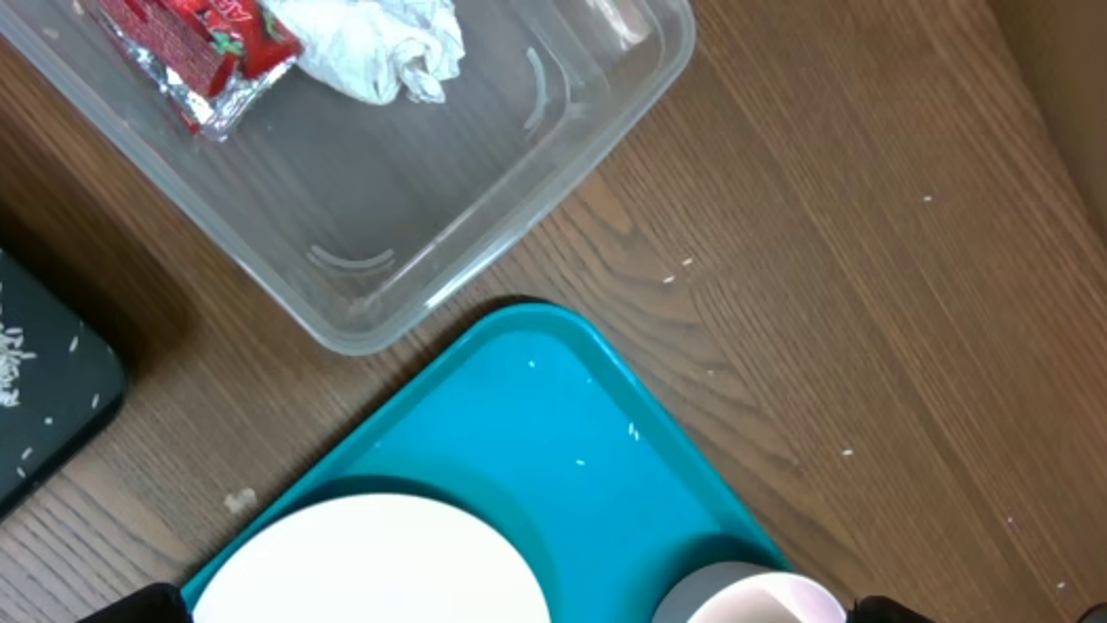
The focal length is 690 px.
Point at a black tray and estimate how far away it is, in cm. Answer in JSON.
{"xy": [70, 382], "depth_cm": 29.9}
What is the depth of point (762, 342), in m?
0.395
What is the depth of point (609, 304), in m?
0.368
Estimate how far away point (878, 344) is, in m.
0.415
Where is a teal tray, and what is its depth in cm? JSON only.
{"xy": [525, 432], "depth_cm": 36.5}
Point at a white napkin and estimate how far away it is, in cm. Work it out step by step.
Pixel: (384, 43)
Endpoints: (306, 52), (464, 52)
Apparent size = 464 − 306 = 158 px
True size ≈ 6.5 cm
Depth = focal length × true size / apparent size = 690 × 6.5 / 158 = 28.4 cm
